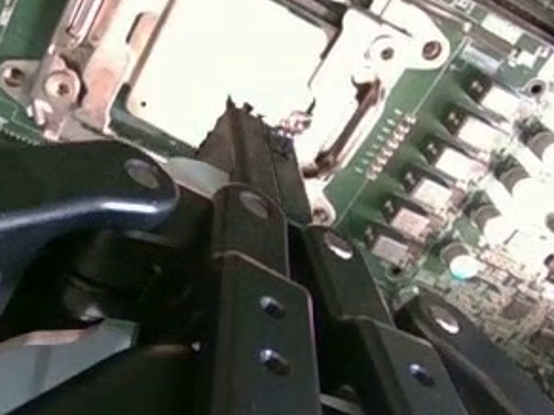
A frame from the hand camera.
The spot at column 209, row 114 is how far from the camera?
195 mm.
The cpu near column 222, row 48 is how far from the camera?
186 mm.
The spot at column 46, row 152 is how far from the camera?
103 mm.
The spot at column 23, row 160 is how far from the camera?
99 mm.
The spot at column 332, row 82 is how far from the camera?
195 mm.
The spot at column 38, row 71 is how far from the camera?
188 mm.
